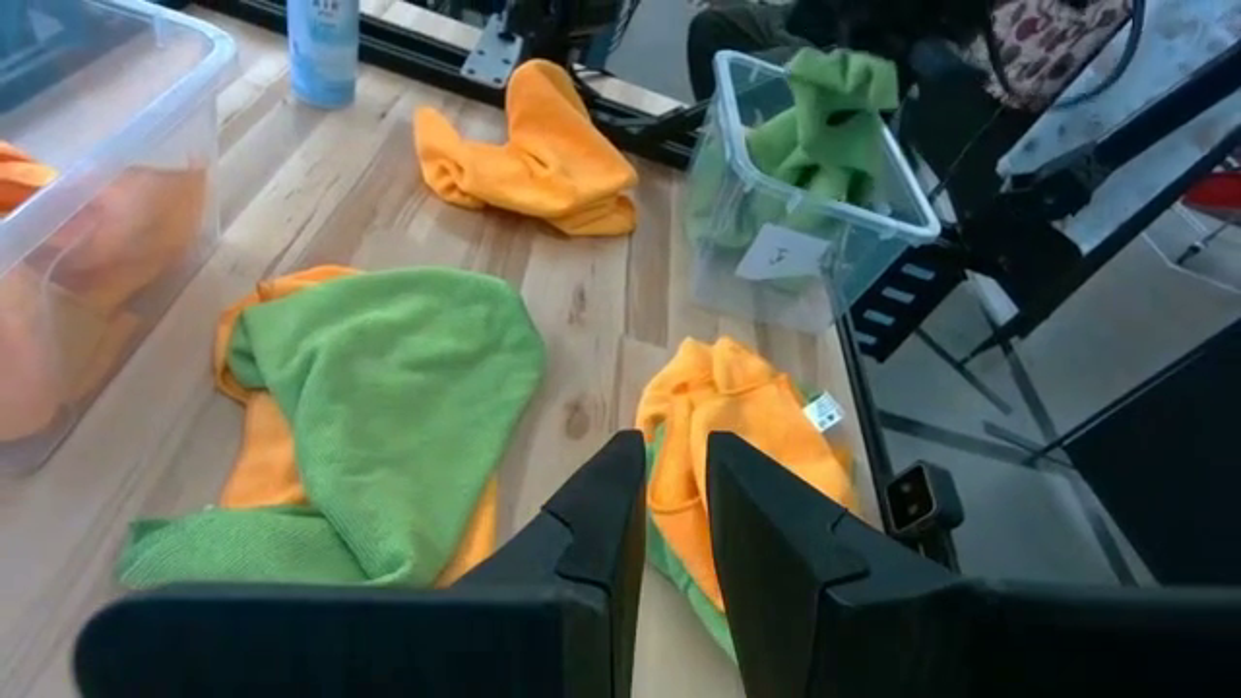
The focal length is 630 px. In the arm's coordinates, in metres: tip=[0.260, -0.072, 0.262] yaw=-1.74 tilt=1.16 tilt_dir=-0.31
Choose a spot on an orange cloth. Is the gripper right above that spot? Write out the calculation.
Orange cloth: at (264, 485)
Going straight down, the gripper lands: below the picture
Offset right in the picture ≈ -0.135 m
Offset up in the picture ≈ 0.128 m
Picture right, in the arm's axes = (cos(yaw), sin(yaw)) = (cos(-1.74), sin(-1.74)) = (-0.168, -0.986)
Picture up, in the arm's axes = (-sin(yaw), cos(yaw)) = (0.986, -0.168)
Move = offset right × picture right + offset up × picture up = -0.135 × (-0.168, -0.986) + 0.128 × (0.986, -0.168) = (0.149, 0.112) m
New position = tip + move = (0.260, -0.072) + (0.149, 0.112) = (0.409, 0.040) m
Distance to move = √(0.149² + 0.112²) = 0.186 m
Lined up (within 0.02 m)? 0.186 ≥ 0.02, so no
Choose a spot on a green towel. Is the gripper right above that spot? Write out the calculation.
Green towel: at (394, 355)
Going straight down, the gripper lands: below the picture
Offset right in the picture ≈ -0.090 m
Offset up in the picture ≈ 0.218 m
Picture right, in the arm's axes = (cos(yaw), sin(yaw)) = (cos(-1.74), sin(-1.74)) = (-0.168, -0.986)
Picture up, in the arm's axes = (-sin(yaw), cos(yaw)) = (0.986, -0.168)
Move = offset right × picture right + offset up × picture up = -0.090 × (-0.168, -0.986) + 0.218 × (0.986, -0.168) = (0.230, 0.052) m
New position = tip + move = (0.260, -0.072) + (0.230, 0.052) = (0.490, -0.020) m
Distance to move = √(0.230² + 0.052²) = 0.236 m
Lined up (within 0.02 m)? 0.236 ≥ 0.02, so no
